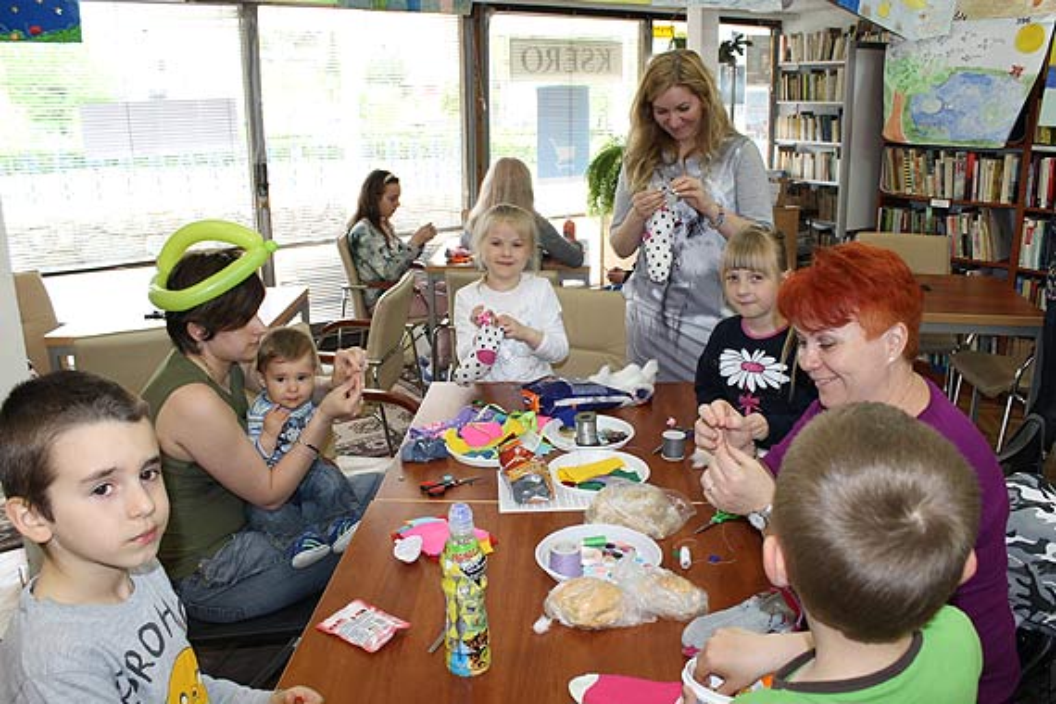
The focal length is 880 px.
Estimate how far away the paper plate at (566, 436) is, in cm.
244.1
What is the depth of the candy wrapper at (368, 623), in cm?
155.4
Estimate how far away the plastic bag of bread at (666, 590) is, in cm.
159.2
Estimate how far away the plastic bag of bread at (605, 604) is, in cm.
156.0
